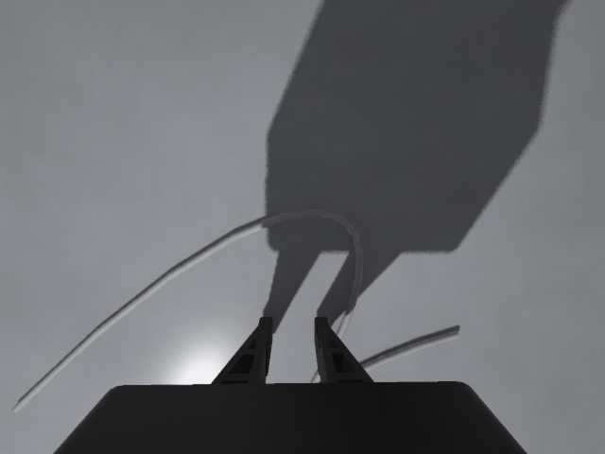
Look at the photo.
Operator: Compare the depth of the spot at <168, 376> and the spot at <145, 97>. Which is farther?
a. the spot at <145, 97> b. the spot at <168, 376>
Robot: b.
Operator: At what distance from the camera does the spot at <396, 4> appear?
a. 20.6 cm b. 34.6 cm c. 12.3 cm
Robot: c.
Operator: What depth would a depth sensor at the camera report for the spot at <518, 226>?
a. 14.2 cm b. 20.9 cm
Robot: a.
